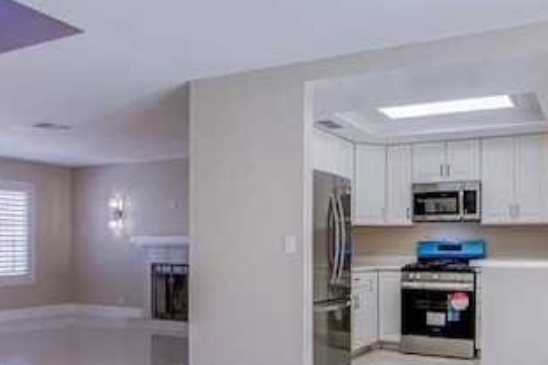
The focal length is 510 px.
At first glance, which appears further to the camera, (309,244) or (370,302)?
(370,302)

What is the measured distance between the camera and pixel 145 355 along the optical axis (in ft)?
18.5

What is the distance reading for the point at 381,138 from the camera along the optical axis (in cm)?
583

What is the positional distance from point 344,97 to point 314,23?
1027mm

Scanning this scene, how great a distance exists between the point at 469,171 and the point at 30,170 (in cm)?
704

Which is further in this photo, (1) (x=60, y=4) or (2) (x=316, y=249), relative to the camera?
(2) (x=316, y=249)

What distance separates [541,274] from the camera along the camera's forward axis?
283cm

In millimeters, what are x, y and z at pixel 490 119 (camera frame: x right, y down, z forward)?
(2203, -639, 4957)

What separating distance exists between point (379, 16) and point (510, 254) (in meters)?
3.66

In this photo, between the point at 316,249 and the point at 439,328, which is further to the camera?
the point at 439,328

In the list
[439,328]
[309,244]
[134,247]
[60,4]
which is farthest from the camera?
[134,247]

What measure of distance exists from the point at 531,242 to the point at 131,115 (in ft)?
14.9

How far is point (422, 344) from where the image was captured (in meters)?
5.11

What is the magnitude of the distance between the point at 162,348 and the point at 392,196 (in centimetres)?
324

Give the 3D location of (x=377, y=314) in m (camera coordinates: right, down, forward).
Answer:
(1.18, 1.50, 5.49)

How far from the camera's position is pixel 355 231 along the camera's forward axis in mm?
6594

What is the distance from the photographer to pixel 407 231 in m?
6.16

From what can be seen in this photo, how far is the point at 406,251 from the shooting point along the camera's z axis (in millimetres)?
6136

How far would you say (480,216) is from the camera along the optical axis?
5.33 metres

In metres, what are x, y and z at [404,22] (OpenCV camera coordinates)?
(0.80, -0.95, 3.10)

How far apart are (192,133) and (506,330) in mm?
2918

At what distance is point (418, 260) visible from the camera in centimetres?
595

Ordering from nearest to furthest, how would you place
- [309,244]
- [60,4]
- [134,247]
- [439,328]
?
[60,4] → [309,244] → [439,328] → [134,247]
